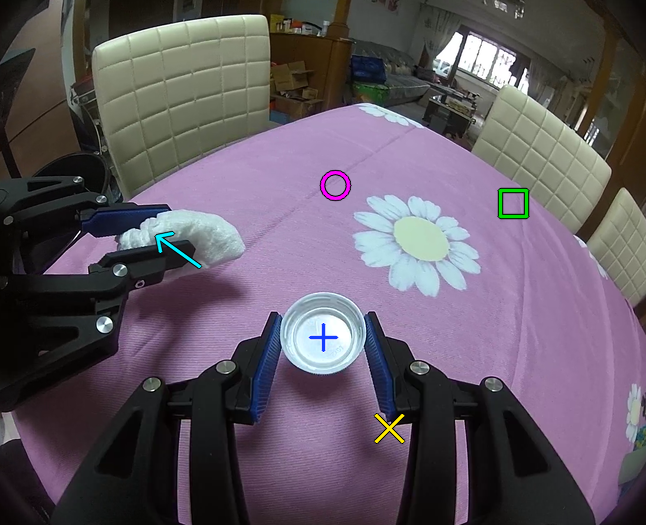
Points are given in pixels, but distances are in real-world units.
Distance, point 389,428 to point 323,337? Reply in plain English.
I get 8.0 cm.

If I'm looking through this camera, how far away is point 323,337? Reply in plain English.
I'd estimate 12.0 cm.

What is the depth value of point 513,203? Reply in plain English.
It's 33.9 cm away.

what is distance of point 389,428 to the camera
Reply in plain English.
Estimated at 13.0 cm.

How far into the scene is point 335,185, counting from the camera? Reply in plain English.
About 26.6 cm.

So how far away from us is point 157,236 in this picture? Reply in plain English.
Roughly 11.2 cm from the viewpoint.

